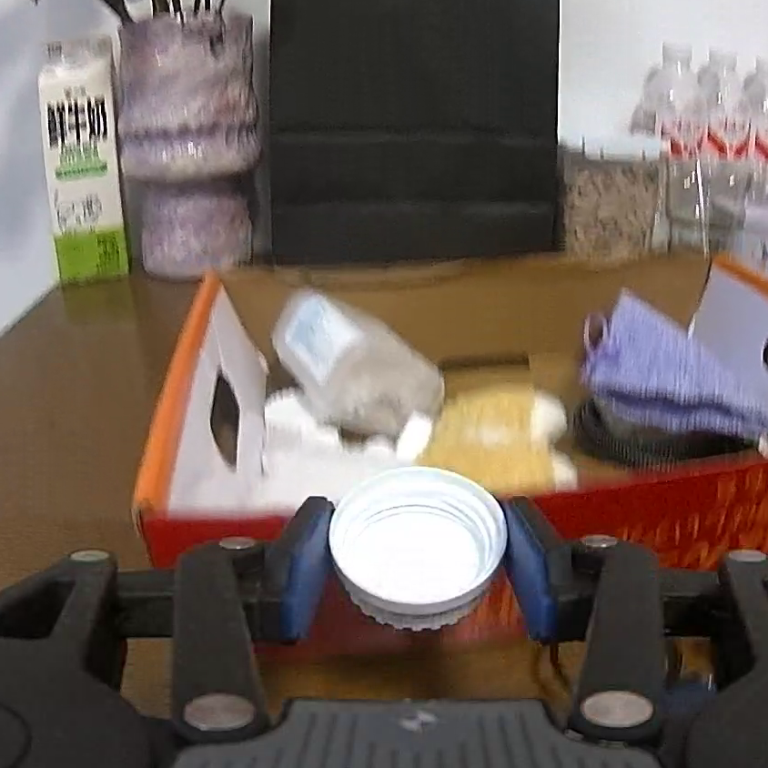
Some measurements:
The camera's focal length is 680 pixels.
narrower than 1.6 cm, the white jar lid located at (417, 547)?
No.
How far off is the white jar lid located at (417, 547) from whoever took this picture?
12.9 cm.
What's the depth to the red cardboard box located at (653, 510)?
21.0 cm.
